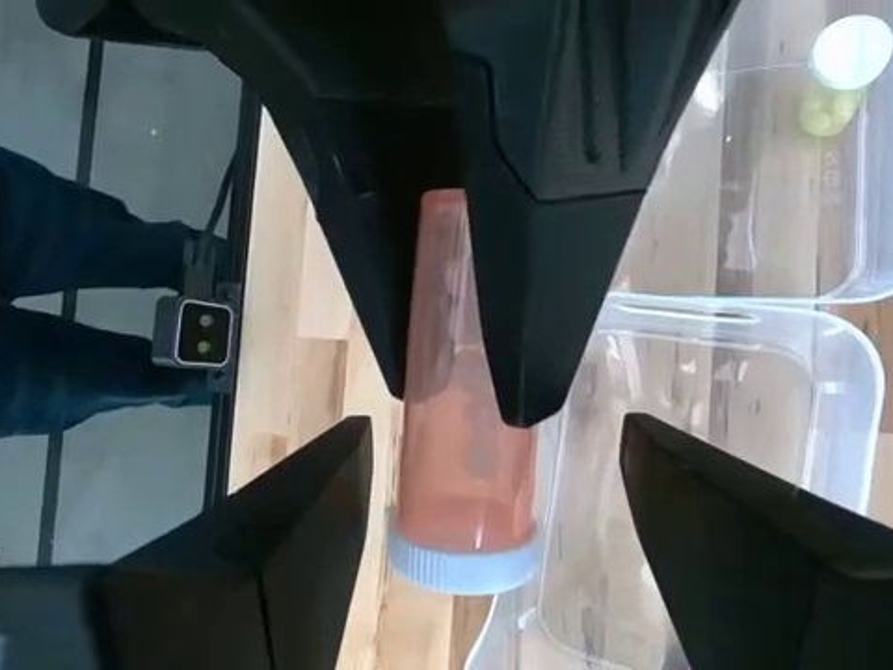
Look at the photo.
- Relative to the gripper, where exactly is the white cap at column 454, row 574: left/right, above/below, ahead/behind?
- Left by 0.9cm, then down by 1.3cm, then back by 2.0cm.
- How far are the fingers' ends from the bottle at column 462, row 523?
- 2.0cm.
